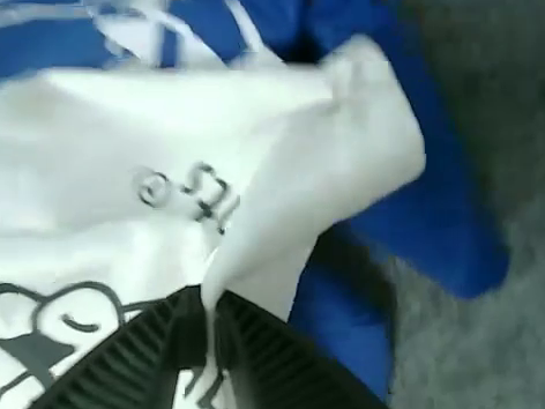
The white shirt at <103, 163> is how far from the camera? about 159 millimeters
Distance of the blue shirt at <425, 227> from the lens? about 172 millimeters
Using depth, how far is the spot at pixel <449, 134> from the white shirt at <103, 163>? about 109 millimeters
